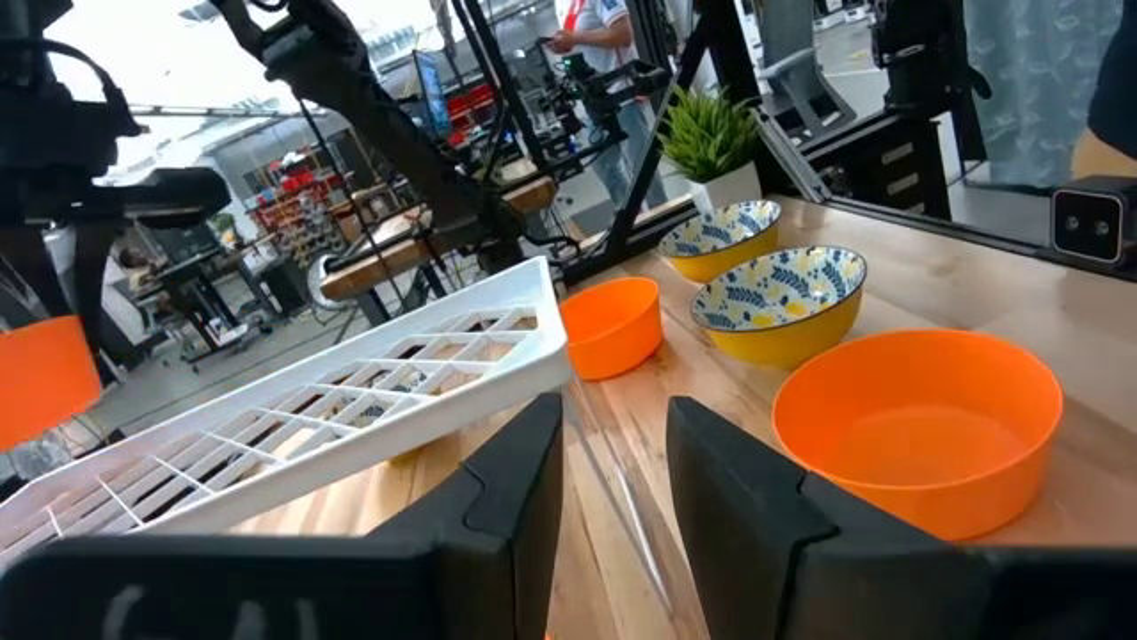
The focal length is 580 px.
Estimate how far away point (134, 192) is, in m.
0.337
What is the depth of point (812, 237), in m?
0.599
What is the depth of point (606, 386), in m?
0.502
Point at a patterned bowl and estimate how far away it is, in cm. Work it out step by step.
Pixel: (748, 240)
Endpoints: (671, 262), (781, 212)
Span in the image = √((781 - 671)² + (262 - 212)²) = 121 px
Real span ≈ 11.8 cm
Distance = focal length × real span / span in the image = 580 × 11.8 / 121 = 56.6 cm
